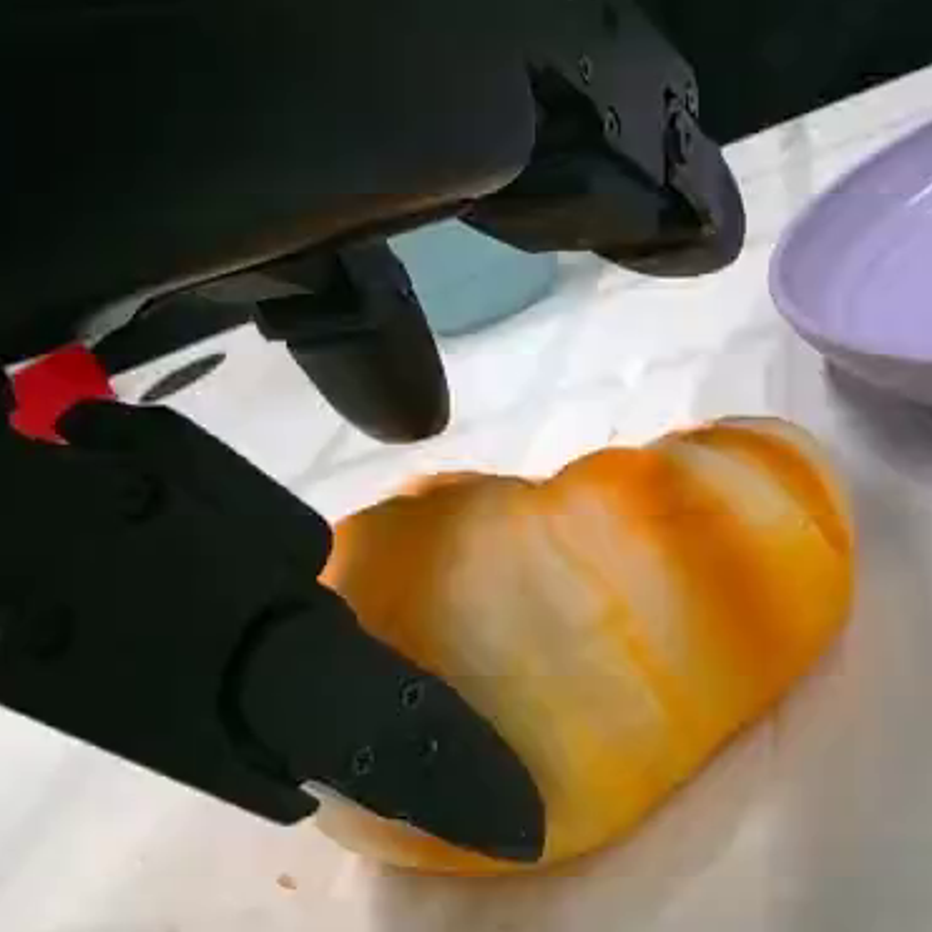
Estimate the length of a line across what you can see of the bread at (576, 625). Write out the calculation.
Physical size ≈ 5.4 cm
Edge pixels: (548, 475), (618, 841)
Size in pixels = sqrt((618 - 548)^2 + (841 - 475)^2) = 373 px
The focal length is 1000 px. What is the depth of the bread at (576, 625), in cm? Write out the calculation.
Depth = focal length * physical size / size in pixels = 1000 * 5.4 / 373 = 14.5 cm
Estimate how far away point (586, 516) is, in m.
0.14
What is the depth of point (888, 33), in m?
0.74
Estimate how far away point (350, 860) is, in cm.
17.0
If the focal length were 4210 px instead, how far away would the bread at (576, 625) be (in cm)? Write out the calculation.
Depth = focal length * physical size / size in pixels = 4210 * 5.4 / 373 = 60.9 cm
